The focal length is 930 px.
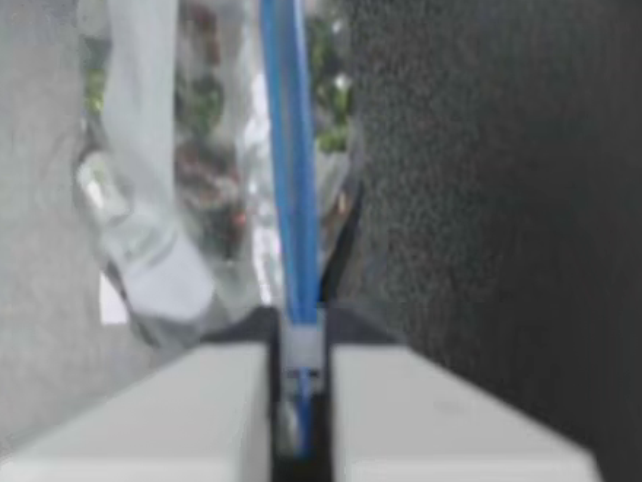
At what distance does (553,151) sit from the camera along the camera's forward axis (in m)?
0.24

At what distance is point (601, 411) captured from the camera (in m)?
0.23

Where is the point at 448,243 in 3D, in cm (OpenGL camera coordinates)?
(3.2, -0.1, -23.2)

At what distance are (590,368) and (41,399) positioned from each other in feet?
0.44

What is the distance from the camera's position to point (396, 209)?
9.15 inches

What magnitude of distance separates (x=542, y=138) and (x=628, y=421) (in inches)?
2.90

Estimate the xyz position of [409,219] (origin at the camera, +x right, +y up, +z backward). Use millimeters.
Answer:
(22, 5, -232)

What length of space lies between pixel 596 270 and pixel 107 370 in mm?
123

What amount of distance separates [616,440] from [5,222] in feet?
0.52

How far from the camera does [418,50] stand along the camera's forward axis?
239 mm

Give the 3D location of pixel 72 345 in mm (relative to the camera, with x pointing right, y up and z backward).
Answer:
(-59, -25, -220)

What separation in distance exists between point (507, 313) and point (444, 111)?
0.05 meters

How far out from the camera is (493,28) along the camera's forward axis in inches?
9.52

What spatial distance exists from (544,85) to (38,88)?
0.415 feet

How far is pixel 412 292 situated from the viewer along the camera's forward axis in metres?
0.23

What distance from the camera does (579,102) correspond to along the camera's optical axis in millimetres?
241

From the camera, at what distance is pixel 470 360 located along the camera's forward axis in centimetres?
22.8

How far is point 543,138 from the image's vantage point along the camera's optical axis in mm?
239
